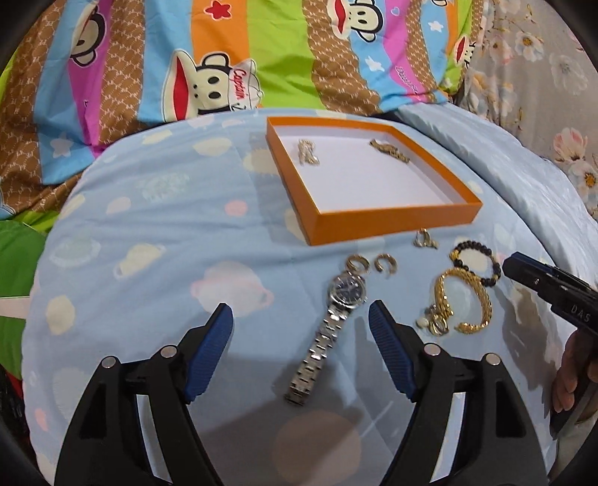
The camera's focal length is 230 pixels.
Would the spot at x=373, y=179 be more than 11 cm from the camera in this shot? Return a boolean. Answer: True
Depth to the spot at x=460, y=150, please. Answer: 36.0 cm.
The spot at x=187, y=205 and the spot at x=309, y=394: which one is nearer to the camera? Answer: The spot at x=309, y=394.
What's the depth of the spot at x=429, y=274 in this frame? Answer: 16.5 cm.
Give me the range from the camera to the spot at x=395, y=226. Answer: 17.8 cm.
